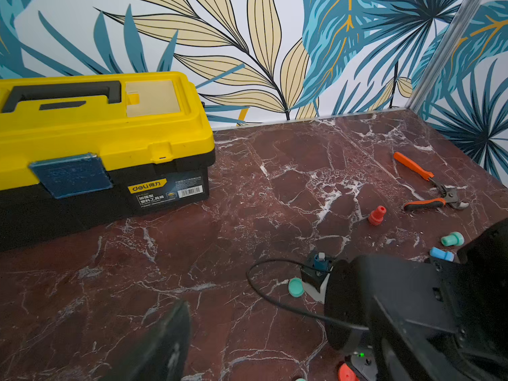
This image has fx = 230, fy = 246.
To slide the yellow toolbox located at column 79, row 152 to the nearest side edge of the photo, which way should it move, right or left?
Left.

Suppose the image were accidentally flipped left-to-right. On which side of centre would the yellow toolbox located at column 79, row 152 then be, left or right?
Right.

